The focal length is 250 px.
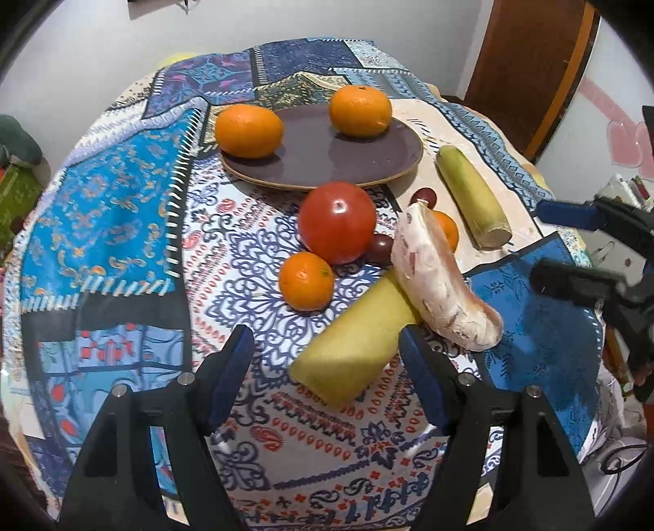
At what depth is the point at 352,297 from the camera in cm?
15.6

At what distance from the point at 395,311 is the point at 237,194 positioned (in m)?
0.149

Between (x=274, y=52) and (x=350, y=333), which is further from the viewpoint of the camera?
(x=274, y=52)

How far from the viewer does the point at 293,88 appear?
12.15 inches

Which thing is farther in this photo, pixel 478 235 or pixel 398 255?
pixel 478 235

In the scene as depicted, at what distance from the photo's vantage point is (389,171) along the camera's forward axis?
0.617 feet

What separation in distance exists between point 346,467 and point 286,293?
0.329ft

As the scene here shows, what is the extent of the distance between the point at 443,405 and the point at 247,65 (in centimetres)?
56.7

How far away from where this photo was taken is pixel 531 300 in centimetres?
16.0

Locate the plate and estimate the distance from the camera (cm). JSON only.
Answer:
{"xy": [311, 163], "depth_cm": 21.3}

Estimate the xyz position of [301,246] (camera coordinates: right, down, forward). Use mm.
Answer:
(-18, -11, 169)

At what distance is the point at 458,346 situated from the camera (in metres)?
0.135

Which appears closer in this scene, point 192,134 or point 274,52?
point 192,134

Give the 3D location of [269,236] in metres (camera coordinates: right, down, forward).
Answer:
(-0.041, -0.019, 0.172)

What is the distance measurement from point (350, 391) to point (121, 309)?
0.157 m

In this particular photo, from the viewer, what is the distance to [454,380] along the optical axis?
71mm

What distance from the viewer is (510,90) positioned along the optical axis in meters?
1.151

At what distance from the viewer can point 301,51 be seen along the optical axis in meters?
0.381
